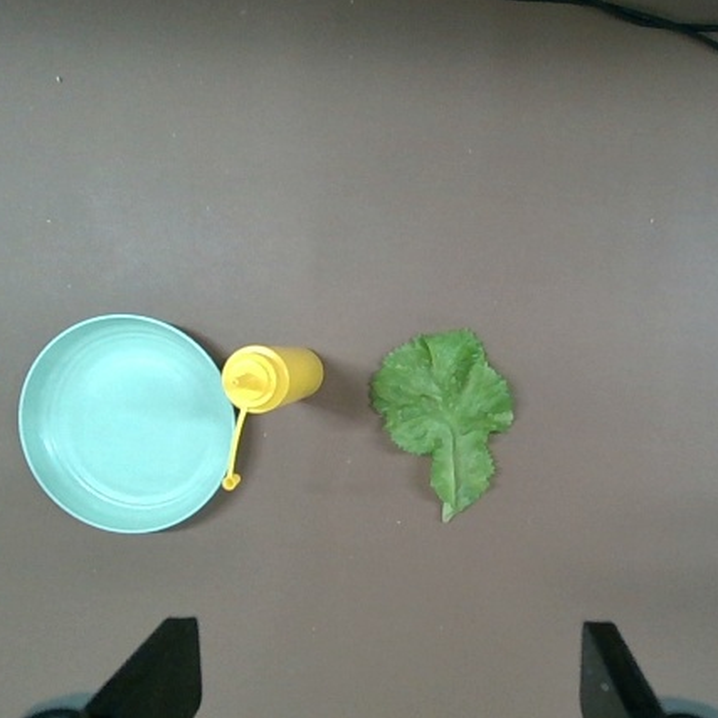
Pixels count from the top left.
Real-world size check: the round mint-green plastic plate near (126, 414) or the leaf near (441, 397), which is smaller?
Answer: the leaf
If we moved the round mint-green plastic plate near (126, 414) instead of the camera, which way sideways would it need to go to be horizontally centred in the photo?
Answer: right
Horizontally in the image, is the leaf on the left or the right of the round mint-green plastic plate near (126, 414)?
Answer: right
